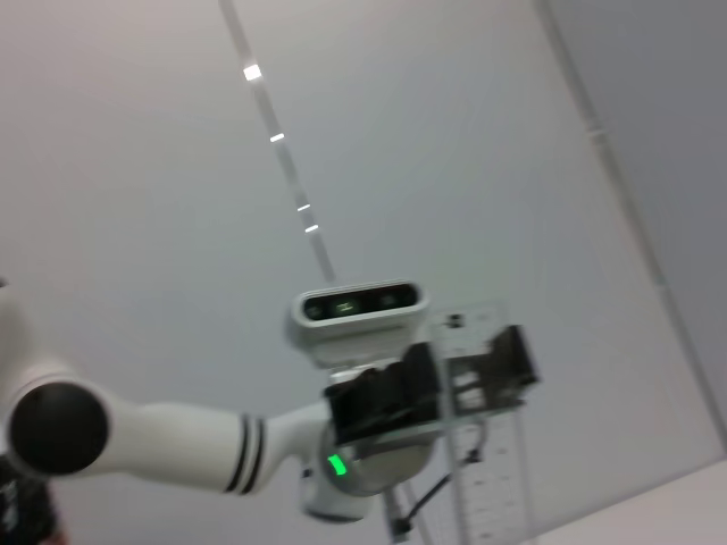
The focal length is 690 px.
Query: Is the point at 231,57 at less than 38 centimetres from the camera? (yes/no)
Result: no
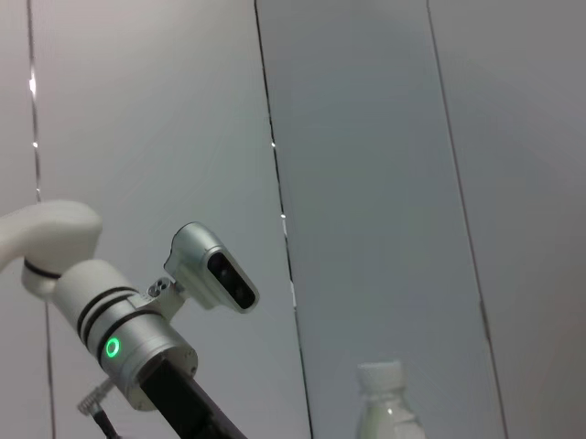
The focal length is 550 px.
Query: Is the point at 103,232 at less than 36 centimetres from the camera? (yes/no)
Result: no
